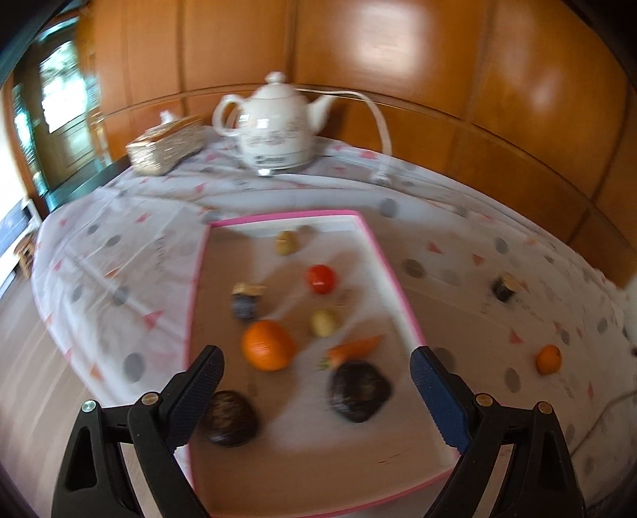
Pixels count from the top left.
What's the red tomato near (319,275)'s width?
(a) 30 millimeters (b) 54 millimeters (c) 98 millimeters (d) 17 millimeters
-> (a) 30 millimeters
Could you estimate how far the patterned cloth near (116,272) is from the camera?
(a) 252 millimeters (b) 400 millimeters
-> (a) 252 millimeters
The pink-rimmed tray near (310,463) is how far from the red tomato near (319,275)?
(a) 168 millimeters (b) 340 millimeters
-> (a) 168 millimeters
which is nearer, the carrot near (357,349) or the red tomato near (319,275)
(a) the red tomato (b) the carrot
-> (b) the carrot
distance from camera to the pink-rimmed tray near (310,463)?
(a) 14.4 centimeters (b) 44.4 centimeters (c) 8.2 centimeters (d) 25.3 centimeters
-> (a) 14.4 centimeters
